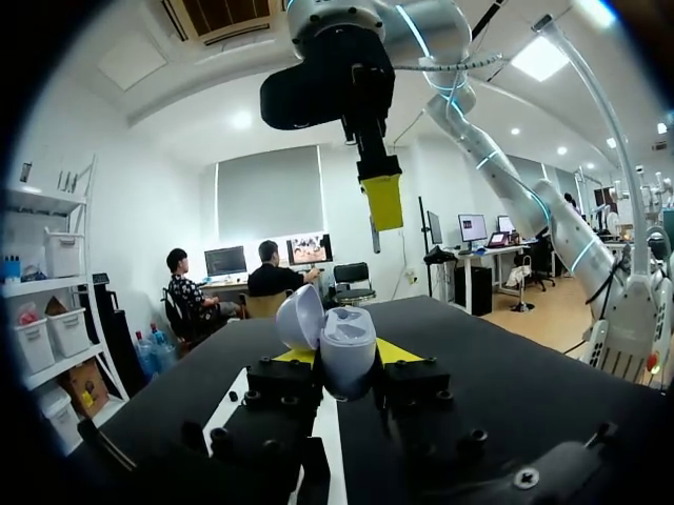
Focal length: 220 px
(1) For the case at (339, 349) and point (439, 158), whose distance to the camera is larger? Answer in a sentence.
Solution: Ranking the case at (339, 349) and point (439, 158) by depth, the farther comes out as point (439, 158).
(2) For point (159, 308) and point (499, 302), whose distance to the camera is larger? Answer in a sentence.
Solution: Ranking point (159, 308) and point (499, 302) by depth, the farther comes out as point (499, 302).
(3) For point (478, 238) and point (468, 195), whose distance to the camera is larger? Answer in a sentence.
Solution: Ranking point (478, 238) and point (468, 195) by depth, the farther comes out as point (468, 195).
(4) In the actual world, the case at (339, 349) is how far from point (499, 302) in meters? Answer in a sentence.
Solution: Between the case at (339, 349) and point (499, 302), the distance is 3.02 m.
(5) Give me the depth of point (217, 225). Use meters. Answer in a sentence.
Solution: The range from the camera to point (217, 225) is 2.79 m.
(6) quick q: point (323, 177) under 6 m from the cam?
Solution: yes
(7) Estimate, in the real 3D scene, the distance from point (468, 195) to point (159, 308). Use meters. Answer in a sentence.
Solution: A string stretched from point (468, 195) to point (159, 308) would measure 4.23 m.
